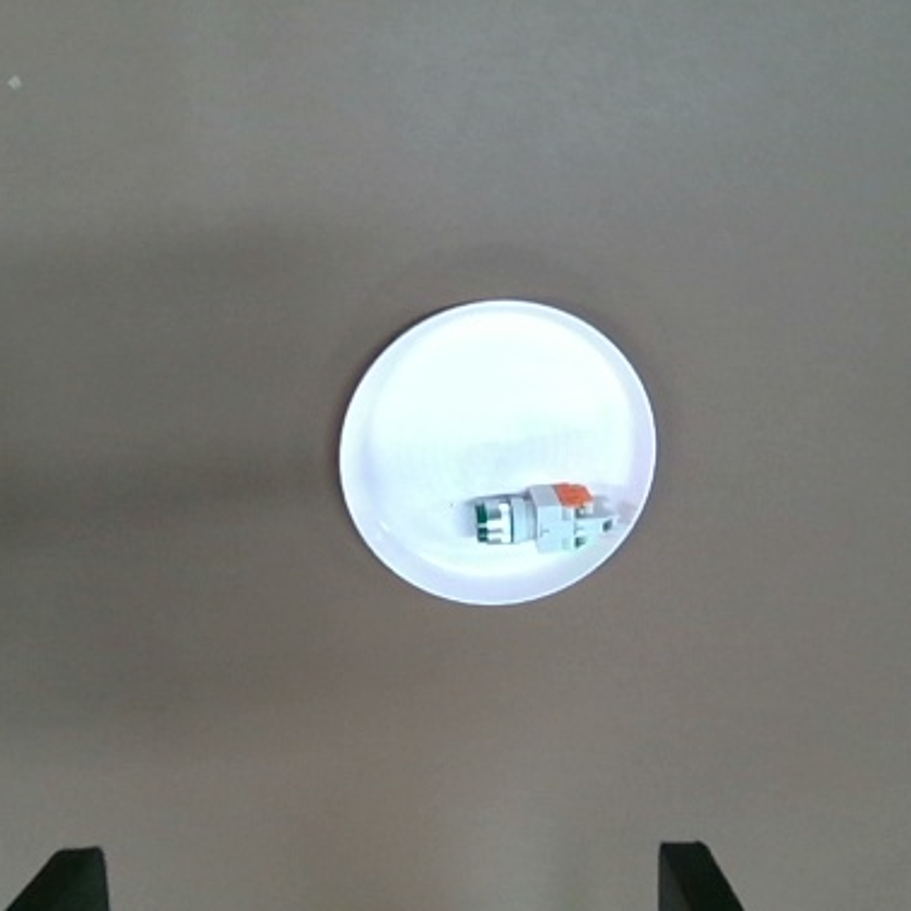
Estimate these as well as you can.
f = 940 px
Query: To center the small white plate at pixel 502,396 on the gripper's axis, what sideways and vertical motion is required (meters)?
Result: 0.047 to the right, 0.088 up
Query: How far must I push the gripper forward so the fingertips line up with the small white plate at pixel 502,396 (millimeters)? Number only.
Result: 394
